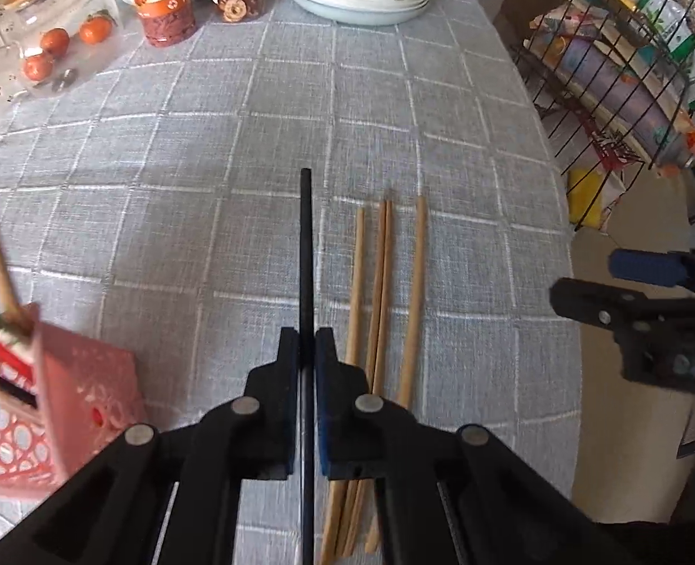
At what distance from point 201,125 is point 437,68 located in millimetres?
231

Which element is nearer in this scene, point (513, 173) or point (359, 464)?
point (359, 464)

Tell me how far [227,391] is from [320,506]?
0.09 meters

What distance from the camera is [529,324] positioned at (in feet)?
0.72

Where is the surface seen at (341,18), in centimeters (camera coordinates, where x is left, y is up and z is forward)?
(-0.3, 26.5, 27.0)

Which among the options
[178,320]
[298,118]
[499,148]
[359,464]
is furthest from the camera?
[499,148]

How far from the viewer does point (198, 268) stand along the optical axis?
196 millimetres

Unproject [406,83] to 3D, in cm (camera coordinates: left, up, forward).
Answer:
(-5.9, 17.6, 26.8)

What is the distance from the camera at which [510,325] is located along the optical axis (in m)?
0.22

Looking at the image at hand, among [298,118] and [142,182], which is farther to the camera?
[298,118]

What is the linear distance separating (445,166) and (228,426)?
0.24 metres

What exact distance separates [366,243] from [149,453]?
17.9 centimetres

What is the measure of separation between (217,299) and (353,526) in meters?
0.16

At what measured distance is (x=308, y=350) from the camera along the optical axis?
4.58 inches

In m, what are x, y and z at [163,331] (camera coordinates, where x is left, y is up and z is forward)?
(0.109, -0.032, 0.182)

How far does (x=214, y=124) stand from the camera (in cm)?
22.7

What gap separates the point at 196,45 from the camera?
0.818 feet

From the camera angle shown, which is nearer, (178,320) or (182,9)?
(178,320)

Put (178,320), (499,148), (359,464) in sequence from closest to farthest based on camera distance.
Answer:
1. (359,464)
2. (178,320)
3. (499,148)

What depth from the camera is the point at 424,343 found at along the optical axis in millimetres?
206

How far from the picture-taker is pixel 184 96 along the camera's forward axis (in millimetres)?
230

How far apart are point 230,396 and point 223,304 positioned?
0.06 m

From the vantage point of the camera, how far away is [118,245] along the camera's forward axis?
19.0 centimetres
